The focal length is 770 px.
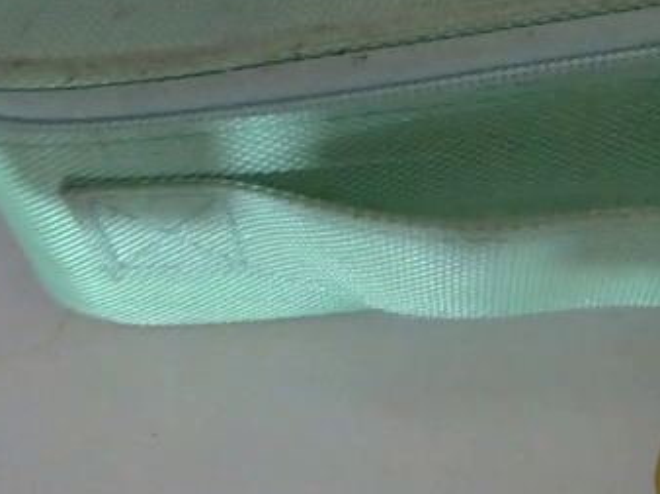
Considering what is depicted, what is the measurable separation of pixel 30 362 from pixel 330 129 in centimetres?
11.0

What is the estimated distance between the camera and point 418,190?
13.5 centimetres

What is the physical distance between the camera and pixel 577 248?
133mm

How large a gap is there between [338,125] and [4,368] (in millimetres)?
116

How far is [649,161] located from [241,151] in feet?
0.227

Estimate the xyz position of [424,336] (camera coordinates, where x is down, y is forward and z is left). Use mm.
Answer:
(20, 184, -22)

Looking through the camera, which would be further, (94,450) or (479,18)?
(94,450)

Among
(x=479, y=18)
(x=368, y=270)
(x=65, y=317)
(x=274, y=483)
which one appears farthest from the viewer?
(x=65, y=317)

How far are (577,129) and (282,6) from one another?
0.052 meters

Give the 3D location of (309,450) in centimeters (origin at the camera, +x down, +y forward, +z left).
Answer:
(4.4, 17.2, 0.5)

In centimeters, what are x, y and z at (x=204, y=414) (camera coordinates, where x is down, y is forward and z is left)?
(3.8, 17.8, 2.9)

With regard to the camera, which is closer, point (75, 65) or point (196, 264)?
point (75, 65)

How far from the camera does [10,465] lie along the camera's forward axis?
0.574 ft

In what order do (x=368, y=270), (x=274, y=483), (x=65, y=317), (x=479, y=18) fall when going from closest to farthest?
1. (x=479, y=18)
2. (x=368, y=270)
3. (x=274, y=483)
4. (x=65, y=317)

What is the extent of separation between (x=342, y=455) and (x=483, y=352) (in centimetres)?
4.0

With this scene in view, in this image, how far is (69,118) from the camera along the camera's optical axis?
0.119 meters

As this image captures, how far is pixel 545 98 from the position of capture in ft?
0.404

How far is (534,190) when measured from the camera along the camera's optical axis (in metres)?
0.137

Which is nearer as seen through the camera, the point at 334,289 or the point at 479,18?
the point at 479,18

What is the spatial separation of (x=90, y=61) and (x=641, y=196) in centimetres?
9.8

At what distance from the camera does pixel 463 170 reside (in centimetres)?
13.2

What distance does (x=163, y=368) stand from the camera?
0.185 meters

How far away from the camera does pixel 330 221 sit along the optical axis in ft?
0.441
